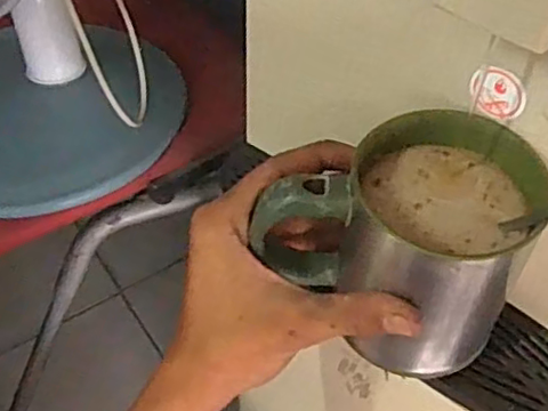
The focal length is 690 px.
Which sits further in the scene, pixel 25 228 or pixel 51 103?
pixel 51 103

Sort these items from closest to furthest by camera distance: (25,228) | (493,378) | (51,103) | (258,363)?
(258,363)
(493,378)
(25,228)
(51,103)

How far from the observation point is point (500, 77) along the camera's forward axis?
314 millimetres

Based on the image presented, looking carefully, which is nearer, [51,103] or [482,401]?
[482,401]

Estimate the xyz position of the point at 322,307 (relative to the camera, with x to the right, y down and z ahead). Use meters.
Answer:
(0.023, 0.048, 0.322)

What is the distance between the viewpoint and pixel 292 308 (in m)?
0.33

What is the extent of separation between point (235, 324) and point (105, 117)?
0.39 m

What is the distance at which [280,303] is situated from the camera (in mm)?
327

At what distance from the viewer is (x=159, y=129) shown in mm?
674

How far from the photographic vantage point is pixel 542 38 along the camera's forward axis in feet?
0.79

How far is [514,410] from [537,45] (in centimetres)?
20.1

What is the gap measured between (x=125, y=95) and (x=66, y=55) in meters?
0.07

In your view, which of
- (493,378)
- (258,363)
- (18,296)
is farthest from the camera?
(18,296)

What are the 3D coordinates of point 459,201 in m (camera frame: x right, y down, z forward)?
(0.086, -0.002, 0.323)

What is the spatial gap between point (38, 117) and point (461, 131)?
0.46 metres

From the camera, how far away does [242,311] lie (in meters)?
0.33

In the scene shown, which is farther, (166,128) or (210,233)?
(166,128)

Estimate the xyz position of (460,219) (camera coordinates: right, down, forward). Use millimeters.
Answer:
(85, 7, 316)

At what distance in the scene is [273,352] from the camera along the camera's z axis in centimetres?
32.9

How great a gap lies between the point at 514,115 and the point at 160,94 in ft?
1.45

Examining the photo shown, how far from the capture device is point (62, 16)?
635 millimetres

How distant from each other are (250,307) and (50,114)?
420 millimetres

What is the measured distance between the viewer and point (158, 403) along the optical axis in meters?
0.34
